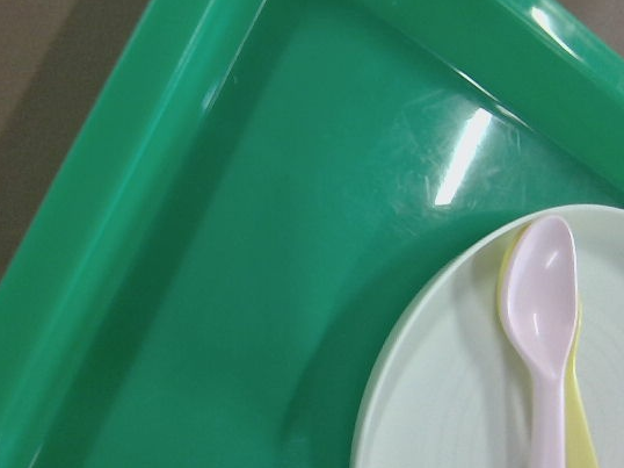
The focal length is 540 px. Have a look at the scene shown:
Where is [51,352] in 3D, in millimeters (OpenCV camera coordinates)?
(-60, 27, 127)

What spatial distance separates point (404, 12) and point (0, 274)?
145 millimetres

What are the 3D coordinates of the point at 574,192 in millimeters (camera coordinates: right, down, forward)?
(105, -17, 212)

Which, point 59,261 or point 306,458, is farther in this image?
point 306,458

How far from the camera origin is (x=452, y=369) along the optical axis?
18.8cm

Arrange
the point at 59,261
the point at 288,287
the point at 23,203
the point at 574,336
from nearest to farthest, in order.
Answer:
the point at 59,261, the point at 23,203, the point at 288,287, the point at 574,336

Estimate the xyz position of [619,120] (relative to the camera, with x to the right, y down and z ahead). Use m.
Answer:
(0.110, -0.041, 0.188)

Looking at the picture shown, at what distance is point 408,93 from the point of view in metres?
0.186

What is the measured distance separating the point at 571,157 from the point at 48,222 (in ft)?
0.610

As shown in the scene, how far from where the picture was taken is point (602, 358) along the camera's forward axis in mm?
213

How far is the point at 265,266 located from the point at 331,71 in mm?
67

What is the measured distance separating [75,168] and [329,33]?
3.70 inches

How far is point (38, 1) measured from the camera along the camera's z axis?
150 millimetres

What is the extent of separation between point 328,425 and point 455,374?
1.89 inches

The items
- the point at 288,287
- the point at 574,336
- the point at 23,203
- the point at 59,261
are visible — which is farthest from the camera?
the point at 574,336

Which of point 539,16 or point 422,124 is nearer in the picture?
point 539,16

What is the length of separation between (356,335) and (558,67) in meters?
0.112

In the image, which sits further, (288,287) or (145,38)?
(288,287)

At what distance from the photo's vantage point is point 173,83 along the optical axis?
0.131m

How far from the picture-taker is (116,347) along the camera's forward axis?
0.156m

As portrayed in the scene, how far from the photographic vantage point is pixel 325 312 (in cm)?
17.7

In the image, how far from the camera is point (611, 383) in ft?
0.707

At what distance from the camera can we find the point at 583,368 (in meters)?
0.210
